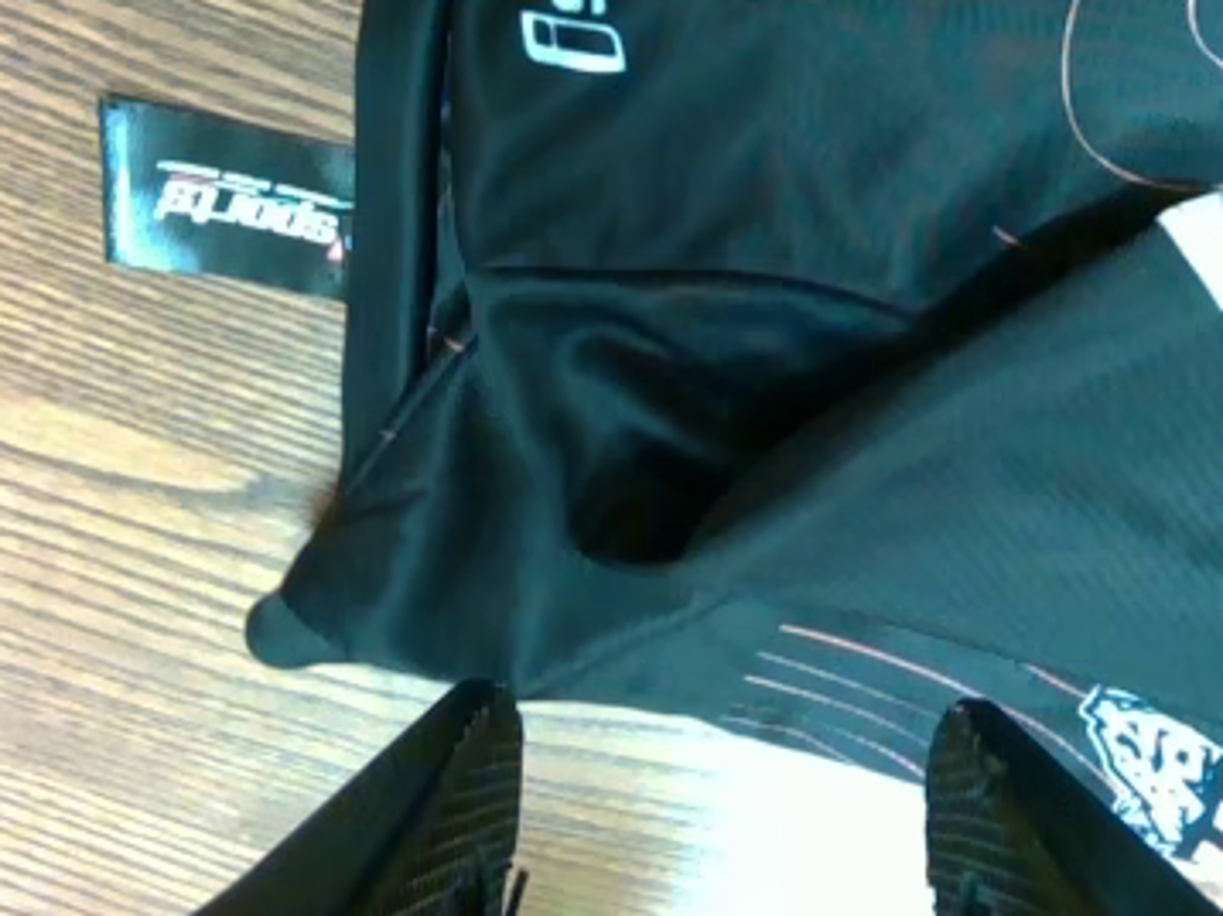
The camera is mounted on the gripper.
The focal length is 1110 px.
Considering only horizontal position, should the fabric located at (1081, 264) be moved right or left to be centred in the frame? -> Left
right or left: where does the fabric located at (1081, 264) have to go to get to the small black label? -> Left
